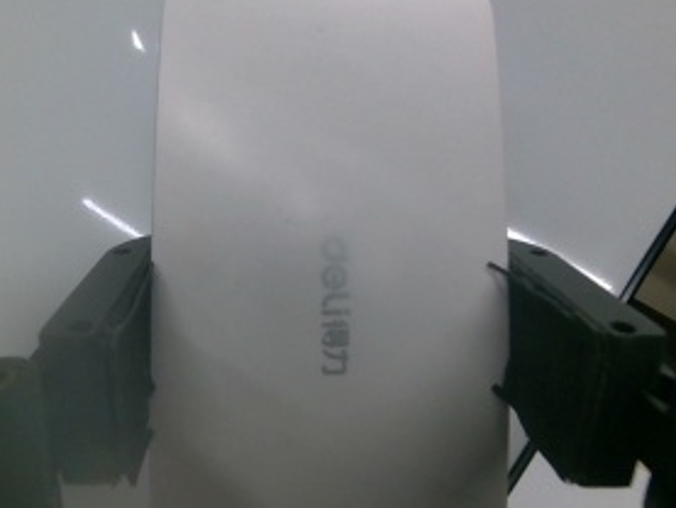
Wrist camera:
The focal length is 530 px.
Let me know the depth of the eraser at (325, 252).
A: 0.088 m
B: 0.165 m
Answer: A
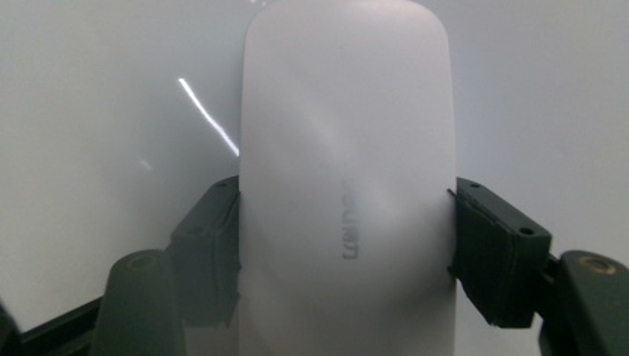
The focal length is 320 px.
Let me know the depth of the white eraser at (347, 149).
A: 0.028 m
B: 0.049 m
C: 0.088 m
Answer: C
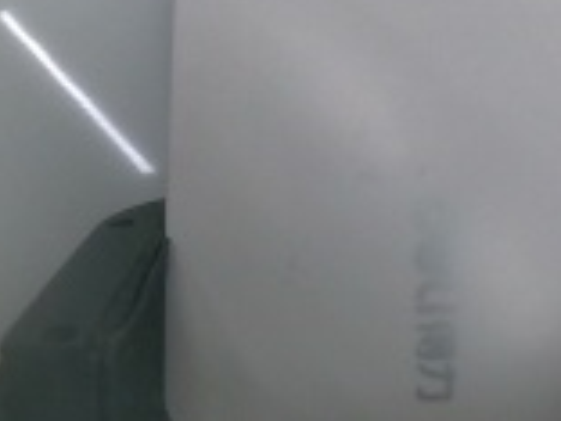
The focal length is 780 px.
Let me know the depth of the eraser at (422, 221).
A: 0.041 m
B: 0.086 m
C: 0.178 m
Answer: B
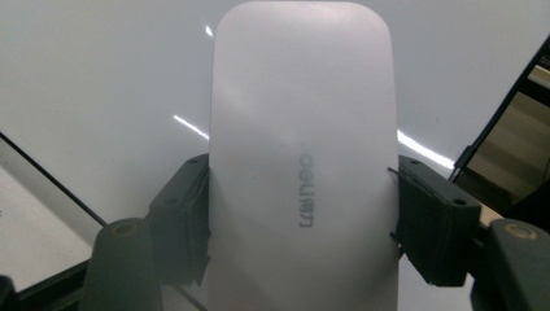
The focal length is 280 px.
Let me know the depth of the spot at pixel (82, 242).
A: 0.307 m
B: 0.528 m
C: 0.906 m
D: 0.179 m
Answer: D
